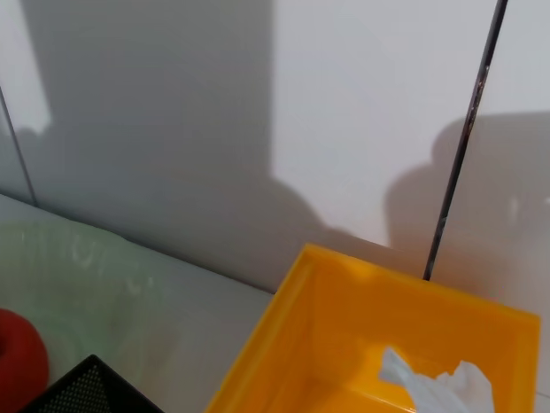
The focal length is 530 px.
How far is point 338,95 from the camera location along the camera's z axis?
13.37 inches

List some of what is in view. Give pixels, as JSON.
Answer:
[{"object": "ball", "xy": [437, 385]}]

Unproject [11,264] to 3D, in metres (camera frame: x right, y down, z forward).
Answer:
(-0.212, 0.047, 0.438)

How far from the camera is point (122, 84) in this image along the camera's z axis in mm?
417

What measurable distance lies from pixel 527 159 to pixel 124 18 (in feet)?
0.920

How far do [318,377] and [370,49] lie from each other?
24.0 centimetres

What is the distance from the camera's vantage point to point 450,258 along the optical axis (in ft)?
1.228

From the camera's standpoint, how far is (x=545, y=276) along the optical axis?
35.0 cm

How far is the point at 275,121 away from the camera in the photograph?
0.374 meters

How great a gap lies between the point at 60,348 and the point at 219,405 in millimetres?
197

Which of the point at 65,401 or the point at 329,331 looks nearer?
the point at 65,401

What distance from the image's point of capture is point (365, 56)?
0.318m

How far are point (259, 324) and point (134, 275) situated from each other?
15.3 cm

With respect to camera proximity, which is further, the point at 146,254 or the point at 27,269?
the point at 146,254

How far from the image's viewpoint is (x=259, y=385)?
296 mm

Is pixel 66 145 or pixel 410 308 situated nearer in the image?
pixel 410 308

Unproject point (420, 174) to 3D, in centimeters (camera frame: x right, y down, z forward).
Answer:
(9.4, -2.1, 34.7)

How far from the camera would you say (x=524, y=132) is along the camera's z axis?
0.998 feet
